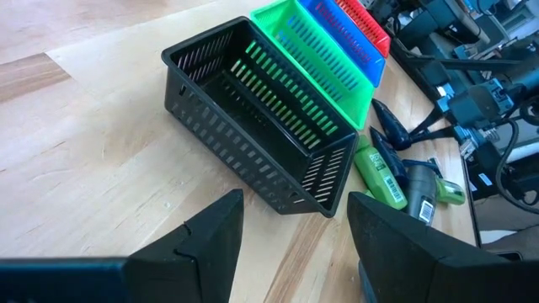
[request] Sanity check: how long is the black bin at pixel [252, 126] really? Answer in a sentence.
[reply] Along its longest axis, the black bin at pixel [252, 126] measures 16.0 cm.
